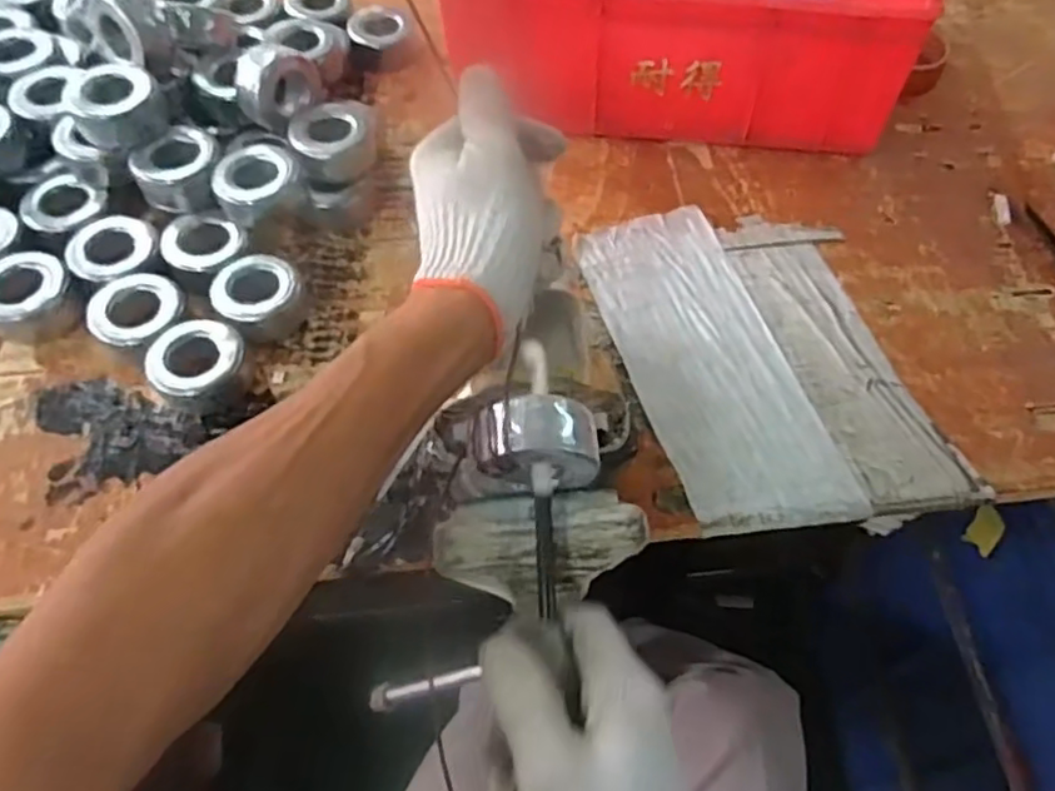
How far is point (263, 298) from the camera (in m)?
0.561
